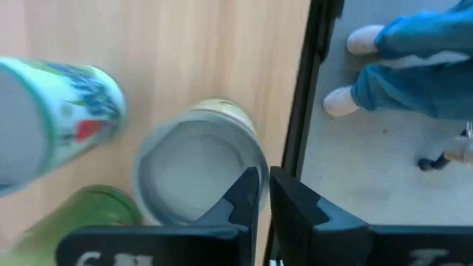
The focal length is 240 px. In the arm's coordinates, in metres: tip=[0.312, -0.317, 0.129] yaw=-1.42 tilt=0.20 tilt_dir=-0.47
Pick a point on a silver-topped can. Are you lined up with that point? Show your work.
Silver-topped can: pixel (196, 174)
Going straight down, the gripper lands at: (238, 139)
Error right in the picture ≈ -0.030 m
Error up in the picture ≈ -0.003 m
Picture right, in the arm's axes = (cos(yaw), sin(yaw)) = (cos(-1.42), sin(-1.42)) = (0.150, -0.989)
Picture up, in the arm's axes = (-sin(yaw), cos(yaw)) = (0.989, 0.150)
Move = error right · picture right + error up · picture up = -0.030 · (0.150, -0.989) + (-0.003) · (0.989, 0.150) = (-0.007, 0.029) m
New position = tip + move = (0.312, -0.317) + (-0.007, 0.029) = (0.305, -0.288) m
Length of the move = √((-0.007)² + 0.029²) = 0.030 m
Lined up (within 0.02 m)? 0.030 ≥ 0.02, so no
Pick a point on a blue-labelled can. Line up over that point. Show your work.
Blue-labelled can: pixel (66, 126)
Going straight down, the gripper lands at: (238, 139)
Error right in the picture ≈ -0.092 m
Error up in the picture ≈ 0.023 m
Picture right, in the arm's axes = (cos(yaw), sin(yaw)) = (cos(-1.42), sin(-1.42)) = (0.150, -0.989)
Picture up, in the arm's axes = (-sin(yaw), cos(yaw)) = (0.989, 0.150)
Move = error right · picture right + error up · picture up = -0.092 · (0.150, -0.989) + 0.023 · (0.989, 0.150) = (0.009, 0.094) m
New position = tip + move = (0.312, -0.317) + (0.009, 0.094) = (0.321, -0.223) m
Length of the move = √(0.009² + 0.094²) = 0.094 m
Lined up to begin with (within 0.02 m)? 0.094 ≥ 0.02, so no
